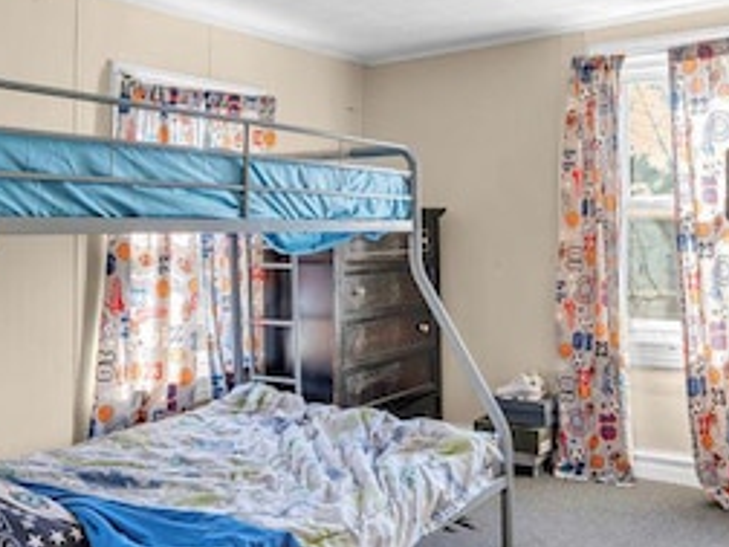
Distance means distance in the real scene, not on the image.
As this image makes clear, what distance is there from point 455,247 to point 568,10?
1.50m

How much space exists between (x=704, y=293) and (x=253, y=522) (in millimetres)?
2408

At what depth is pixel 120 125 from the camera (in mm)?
3634

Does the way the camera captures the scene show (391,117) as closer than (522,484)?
No

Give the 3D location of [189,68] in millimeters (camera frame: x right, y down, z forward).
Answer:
(-843, -1016, 3999)

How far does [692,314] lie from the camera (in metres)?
3.81

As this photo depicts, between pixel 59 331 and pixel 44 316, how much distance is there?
3.6 inches

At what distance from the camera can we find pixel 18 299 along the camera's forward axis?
3.37m

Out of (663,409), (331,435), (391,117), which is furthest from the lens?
(391,117)

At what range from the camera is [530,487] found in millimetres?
4111

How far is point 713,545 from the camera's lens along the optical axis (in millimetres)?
3311

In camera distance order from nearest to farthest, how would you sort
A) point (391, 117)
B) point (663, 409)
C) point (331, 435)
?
point (331, 435) → point (663, 409) → point (391, 117)

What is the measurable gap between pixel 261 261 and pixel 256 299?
195mm

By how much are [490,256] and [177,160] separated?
2629 mm

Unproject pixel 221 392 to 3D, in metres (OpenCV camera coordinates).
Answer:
(-0.68, 0.56, 4.11)

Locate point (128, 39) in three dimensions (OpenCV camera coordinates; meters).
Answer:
(-1.06, -1.07, 3.72)

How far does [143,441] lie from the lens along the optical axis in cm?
344

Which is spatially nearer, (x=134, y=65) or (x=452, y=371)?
(x=134, y=65)

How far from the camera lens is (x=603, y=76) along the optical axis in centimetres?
405

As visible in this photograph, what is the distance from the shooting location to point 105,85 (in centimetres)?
364

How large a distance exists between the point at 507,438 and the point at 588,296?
1164 millimetres

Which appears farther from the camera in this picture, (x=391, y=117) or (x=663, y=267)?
(x=391, y=117)

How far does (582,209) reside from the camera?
164 inches
